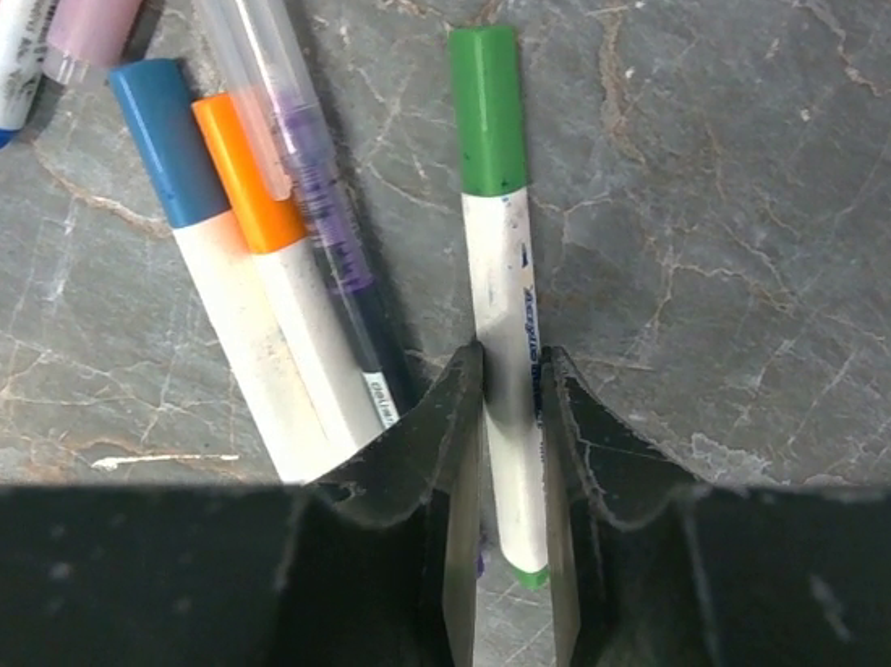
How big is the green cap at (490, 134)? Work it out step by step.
Real size ≈ 3.0 cm
Endpoints: (480, 29), (496, 195)
Size in the image = √((496 − 480)² + (195 − 29)²) = 167 px
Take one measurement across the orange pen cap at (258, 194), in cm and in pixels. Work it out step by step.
Real size ≈ 3.0 cm
Endpoints: (218, 96), (281, 248)
Size in the image = √((281 − 218)² + (248 − 96)²) = 165 px
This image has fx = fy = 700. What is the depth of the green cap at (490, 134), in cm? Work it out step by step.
Distance = focal length × real size ÷ size in the image = 700 × 3.0 ÷ 167 = 12.6 cm
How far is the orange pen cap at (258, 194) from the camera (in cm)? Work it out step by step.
Distance = focal length × real size ÷ size in the image = 700 × 3.0 ÷ 165 = 12.7 cm
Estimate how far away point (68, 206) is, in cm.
14.1
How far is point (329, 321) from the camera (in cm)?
14.2
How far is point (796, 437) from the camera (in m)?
0.161
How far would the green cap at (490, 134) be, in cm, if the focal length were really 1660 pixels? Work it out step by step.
Distance = focal length × real size ÷ size in the image = 1660 × 3.0 ÷ 167 = 29.8 cm
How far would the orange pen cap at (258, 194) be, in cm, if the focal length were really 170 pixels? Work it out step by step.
Distance = focal length × real size ÷ size in the image = 170 × 3.0 ÷ 165 = 3.1 cm
